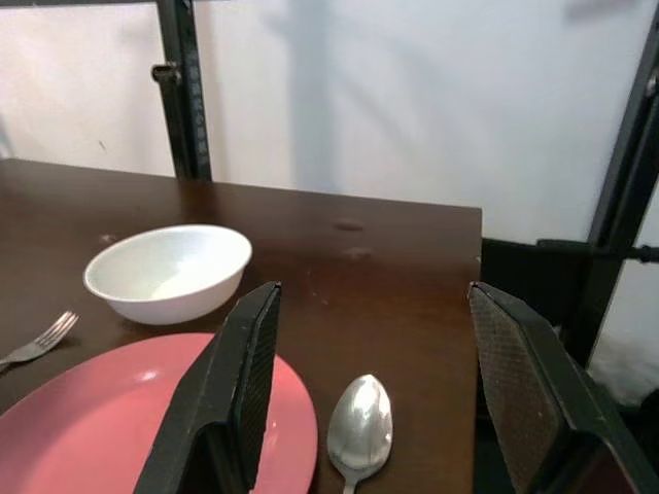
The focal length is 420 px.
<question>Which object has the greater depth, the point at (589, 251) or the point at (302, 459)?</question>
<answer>point at (589, 251)</answer>
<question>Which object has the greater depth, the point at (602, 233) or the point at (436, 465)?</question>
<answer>point at (602, 233)</answer>
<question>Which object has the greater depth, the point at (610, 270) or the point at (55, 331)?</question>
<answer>point at (610, 270)</answer>
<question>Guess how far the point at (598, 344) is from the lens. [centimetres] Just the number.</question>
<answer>93.3</answer>
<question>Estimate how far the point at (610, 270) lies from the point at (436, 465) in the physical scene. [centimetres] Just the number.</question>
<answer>66.7</answer>
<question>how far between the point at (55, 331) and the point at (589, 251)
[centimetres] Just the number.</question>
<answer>79.7</answer>
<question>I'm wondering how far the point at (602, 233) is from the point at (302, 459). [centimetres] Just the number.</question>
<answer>71.2</answer>
